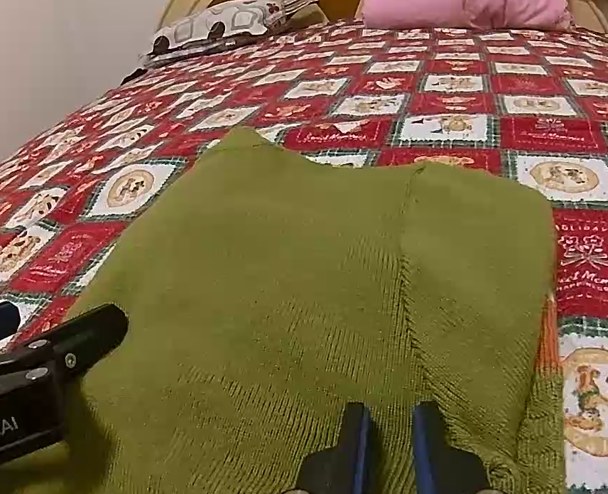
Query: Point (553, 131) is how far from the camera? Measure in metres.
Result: 0.331 metres or so.
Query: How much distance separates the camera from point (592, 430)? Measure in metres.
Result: It's about 0.117 metres away.
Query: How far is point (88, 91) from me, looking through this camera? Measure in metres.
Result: Maybe 2.103 metres.
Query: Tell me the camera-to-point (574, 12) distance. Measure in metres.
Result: Estimated at 1.165 metres.
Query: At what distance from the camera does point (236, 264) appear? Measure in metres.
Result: It's 0.174 metres away.
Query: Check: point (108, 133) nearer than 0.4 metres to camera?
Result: no
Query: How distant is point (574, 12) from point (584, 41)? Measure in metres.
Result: About 0.558 metres.
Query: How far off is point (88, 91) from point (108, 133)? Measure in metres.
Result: About 1.749 metres.
